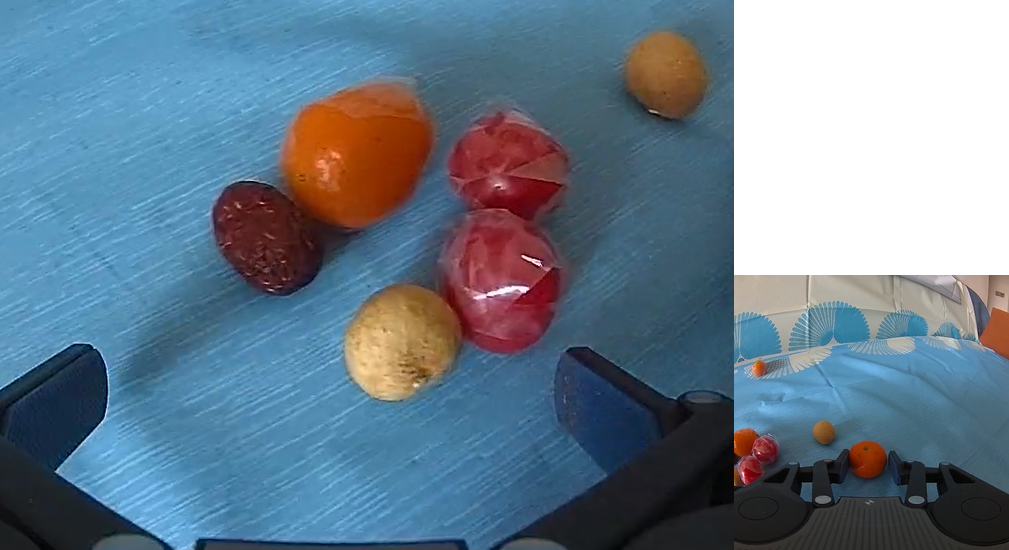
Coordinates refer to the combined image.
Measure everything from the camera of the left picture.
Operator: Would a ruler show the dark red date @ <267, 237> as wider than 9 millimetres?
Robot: yes
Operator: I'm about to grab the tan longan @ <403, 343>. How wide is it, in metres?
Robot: 0.027 metres
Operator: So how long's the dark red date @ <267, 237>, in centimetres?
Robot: 3.1 centimetres
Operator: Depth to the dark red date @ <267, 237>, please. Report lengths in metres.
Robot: 0.165 metres
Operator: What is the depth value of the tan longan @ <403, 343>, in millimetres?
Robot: 145 millimetres
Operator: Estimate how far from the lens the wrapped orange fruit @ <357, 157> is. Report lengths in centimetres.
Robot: 16.5 centimetres
